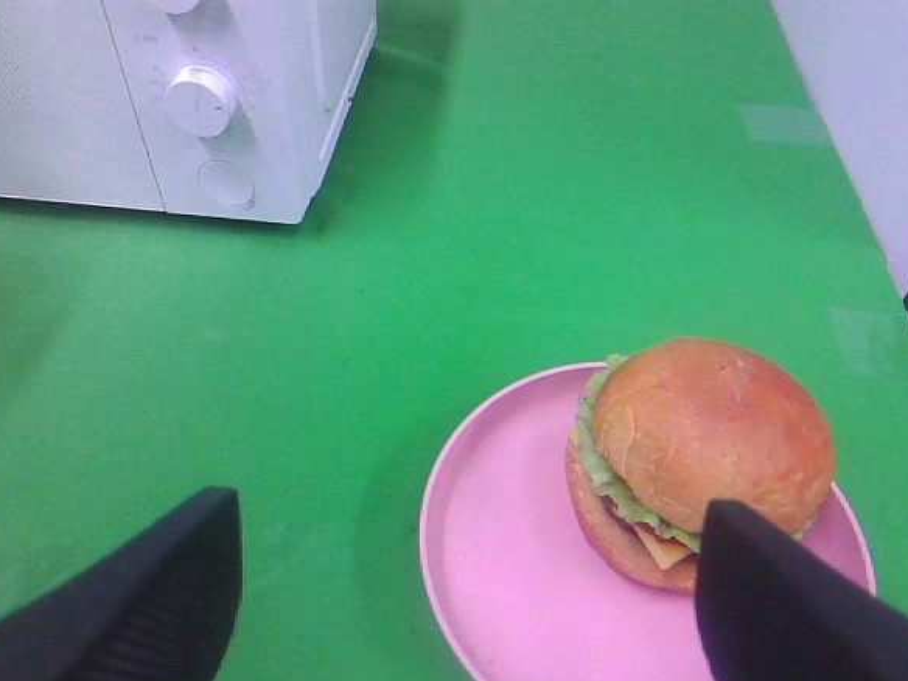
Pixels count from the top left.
Q1. To get my fingers lined up with the round pink plate @ (510, 600), which way and how far do I move sideways?
A1. Right 0.018 meters

Q2. To get my fingers lined up with the white microwave @ (168, 111), which way and how far do I move sideways?
A2. Left 0.168 meters

Q3. To get my fingers lined up with the burger @ (698, 456), which way and how far do I move sideways?
A3. Right 0.091 meters

Q4. how far do the fingers have to go forward to get to the white microwave @ (168, 111)
A4. 0.360 meters

Q5. For the gripper to line up with the white microwave @ (168, 111), what vertical move in the gripper's frame is needed?
A5. Up 0.038 meters

